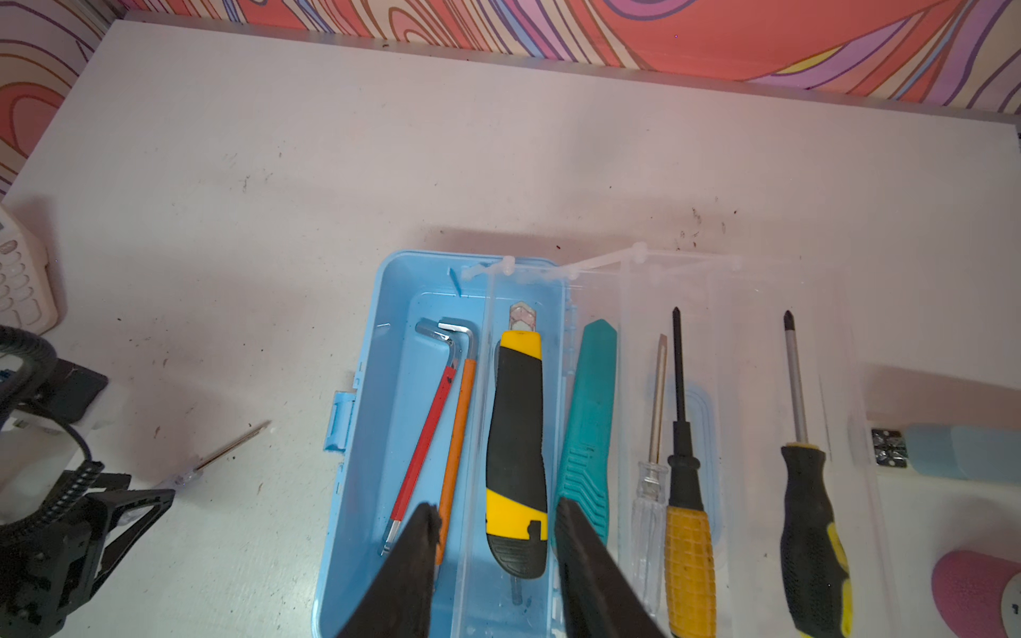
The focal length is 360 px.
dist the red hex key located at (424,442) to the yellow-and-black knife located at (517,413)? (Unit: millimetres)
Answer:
117mm
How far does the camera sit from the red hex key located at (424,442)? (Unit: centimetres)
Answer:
31.5cm
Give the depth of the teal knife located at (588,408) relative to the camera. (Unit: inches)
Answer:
9.3in
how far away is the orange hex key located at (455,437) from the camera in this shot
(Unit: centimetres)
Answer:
31.3cm
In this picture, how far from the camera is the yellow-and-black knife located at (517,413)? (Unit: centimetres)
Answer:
23.6cm
